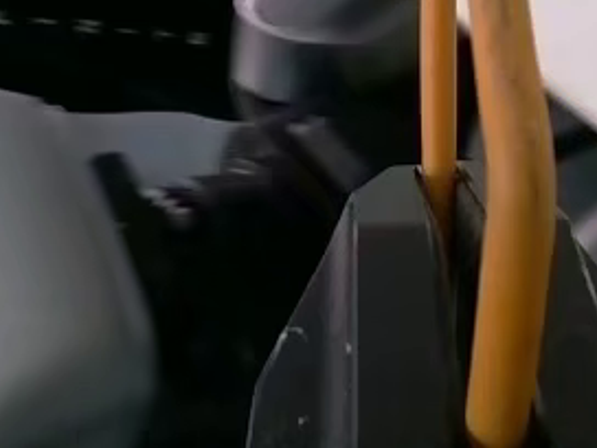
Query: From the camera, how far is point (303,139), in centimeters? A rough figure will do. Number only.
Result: 32
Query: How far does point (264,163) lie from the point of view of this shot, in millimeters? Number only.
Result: 315
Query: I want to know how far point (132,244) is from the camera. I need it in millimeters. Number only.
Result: 285
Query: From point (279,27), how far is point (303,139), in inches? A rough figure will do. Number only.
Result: 4
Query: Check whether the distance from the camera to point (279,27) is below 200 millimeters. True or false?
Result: false
